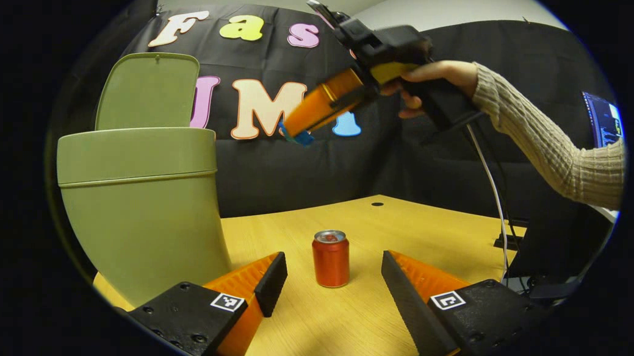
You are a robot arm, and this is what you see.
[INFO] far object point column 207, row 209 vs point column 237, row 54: Point column 237, row 54.
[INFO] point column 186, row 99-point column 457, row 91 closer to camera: Point column 457, row 91.
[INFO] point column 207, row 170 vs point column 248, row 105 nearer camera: Point column 207, row 170.
